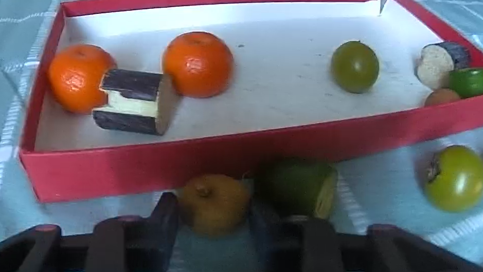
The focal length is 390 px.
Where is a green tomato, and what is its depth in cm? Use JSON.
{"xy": [355, 66], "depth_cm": 24.2}
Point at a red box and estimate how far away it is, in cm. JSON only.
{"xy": [174, 162], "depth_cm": 16.8}
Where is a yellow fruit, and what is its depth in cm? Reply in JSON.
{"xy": [215, 205], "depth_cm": 15.0}
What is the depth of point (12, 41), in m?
0.313
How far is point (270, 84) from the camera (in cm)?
26.0
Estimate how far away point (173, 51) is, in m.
0.231
